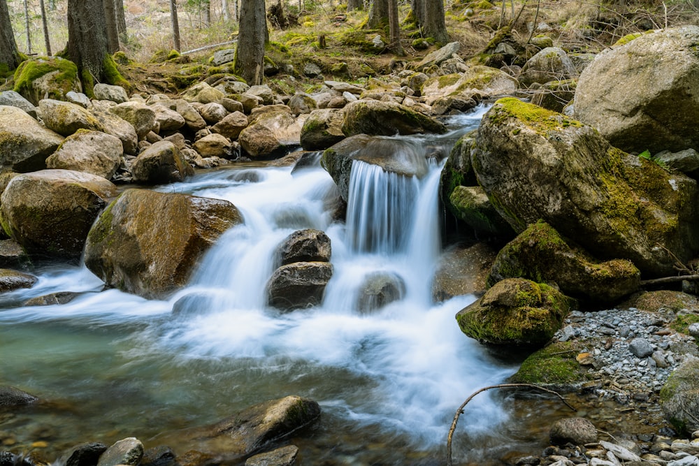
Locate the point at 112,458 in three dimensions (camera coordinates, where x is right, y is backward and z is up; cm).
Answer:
(-149, -307, -143)

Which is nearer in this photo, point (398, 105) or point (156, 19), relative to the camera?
point (398, 105)

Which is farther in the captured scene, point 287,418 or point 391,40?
point 391,40

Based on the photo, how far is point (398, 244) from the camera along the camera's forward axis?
276 inches

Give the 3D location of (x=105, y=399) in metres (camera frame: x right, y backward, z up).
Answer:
(-2.03, -4.05, -1.39)

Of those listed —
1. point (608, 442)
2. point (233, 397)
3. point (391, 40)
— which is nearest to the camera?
point (608, 442)

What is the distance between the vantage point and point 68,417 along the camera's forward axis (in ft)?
12.2

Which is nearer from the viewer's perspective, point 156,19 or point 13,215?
point 13,215

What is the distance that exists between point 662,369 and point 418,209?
4006mm

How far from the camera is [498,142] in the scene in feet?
16.0

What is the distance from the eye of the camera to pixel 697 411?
280 cm

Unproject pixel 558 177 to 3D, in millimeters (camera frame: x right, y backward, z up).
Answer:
(1924, -4484, 516)

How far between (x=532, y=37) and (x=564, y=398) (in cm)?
1874

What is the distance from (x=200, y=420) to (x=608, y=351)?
321 centimetres

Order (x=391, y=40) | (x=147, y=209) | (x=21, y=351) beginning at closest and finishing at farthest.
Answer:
(x=21, y=351) → (x=147, y=209) → (x=391, y=40)

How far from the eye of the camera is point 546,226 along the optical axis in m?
4.69

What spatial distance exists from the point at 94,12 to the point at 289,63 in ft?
22.7

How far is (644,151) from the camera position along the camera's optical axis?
523 cm

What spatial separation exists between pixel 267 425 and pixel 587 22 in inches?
543

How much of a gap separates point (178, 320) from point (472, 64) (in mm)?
15111

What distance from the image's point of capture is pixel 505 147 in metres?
4.79

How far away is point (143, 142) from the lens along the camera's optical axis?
38.1 feet

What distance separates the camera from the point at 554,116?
4.89 m
